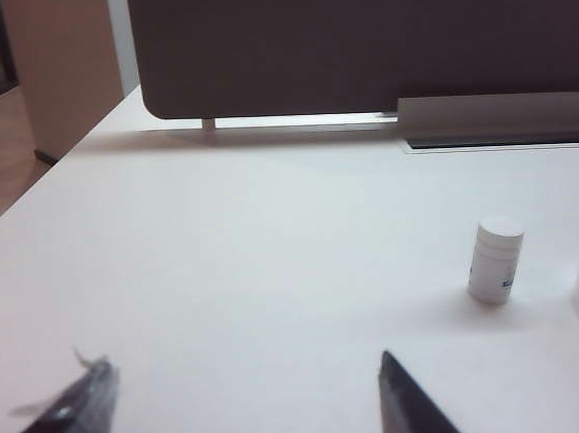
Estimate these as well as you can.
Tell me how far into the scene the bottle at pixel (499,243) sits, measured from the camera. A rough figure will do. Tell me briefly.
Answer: Relative to the camera, the bottle at pixel (499,243) sits at a depth of 0.35 m.
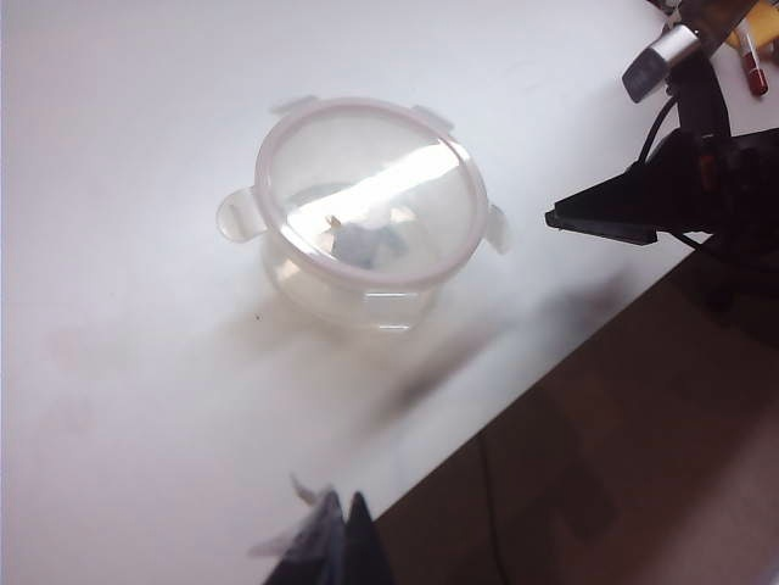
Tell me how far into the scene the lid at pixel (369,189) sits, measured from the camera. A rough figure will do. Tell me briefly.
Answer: Relative to the camera, the lid at pixel (369,189) sits at a depth of 0.39 m.
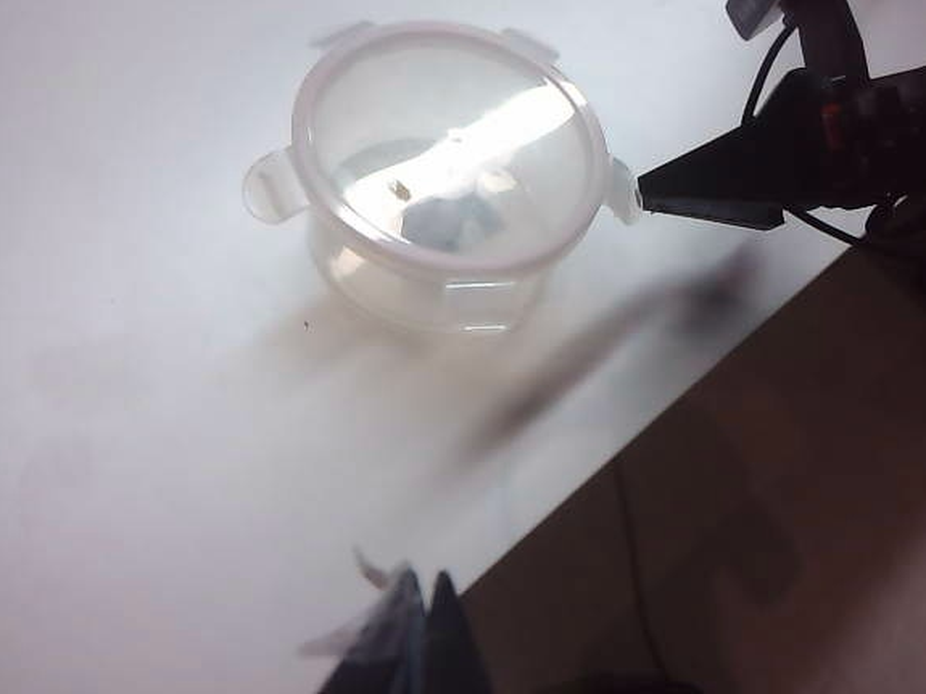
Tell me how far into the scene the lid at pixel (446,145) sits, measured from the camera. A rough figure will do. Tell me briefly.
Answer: Relative to the camera, the lid at pixel (446,145) sits at a depth of 0.39 m.
